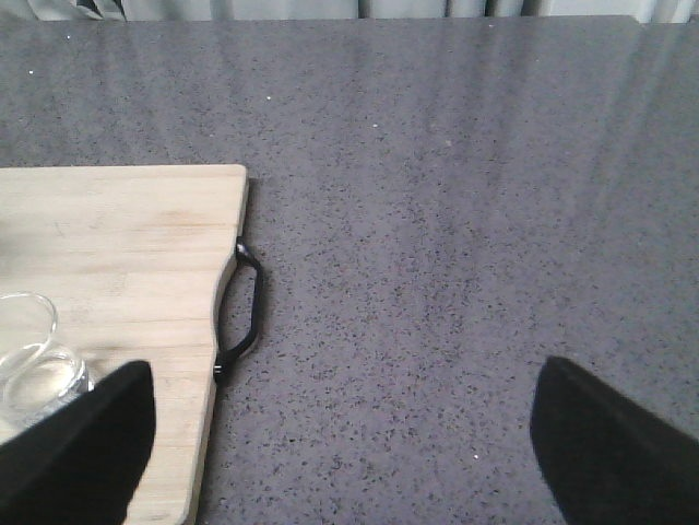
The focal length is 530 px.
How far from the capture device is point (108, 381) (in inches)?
3.87

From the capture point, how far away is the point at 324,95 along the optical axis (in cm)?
55.4

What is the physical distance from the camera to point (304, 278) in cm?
37.5

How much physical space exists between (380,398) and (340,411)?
2.5cm

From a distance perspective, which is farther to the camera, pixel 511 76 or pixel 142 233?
pixel 511 76

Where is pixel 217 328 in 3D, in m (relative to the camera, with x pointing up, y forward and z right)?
(-0.050, 0.341, -0.086)

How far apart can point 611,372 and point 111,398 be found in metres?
0.30

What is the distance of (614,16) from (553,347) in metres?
0.54

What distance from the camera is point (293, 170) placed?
46.5 centimetres

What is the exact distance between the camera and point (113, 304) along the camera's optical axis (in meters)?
0.34

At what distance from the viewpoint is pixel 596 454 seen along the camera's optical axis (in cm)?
8.4

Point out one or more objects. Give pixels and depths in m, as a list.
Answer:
- countertop [459, 219]: 0.420 m

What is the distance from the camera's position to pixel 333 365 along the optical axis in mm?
325

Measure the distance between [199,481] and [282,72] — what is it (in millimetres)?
446

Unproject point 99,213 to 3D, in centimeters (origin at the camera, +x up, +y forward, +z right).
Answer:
(2.7, 39.8, -18.8)

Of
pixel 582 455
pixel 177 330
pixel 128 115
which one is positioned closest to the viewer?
pixel 582 455

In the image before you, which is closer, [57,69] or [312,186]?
[312,186]

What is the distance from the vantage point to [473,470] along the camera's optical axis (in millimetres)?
280
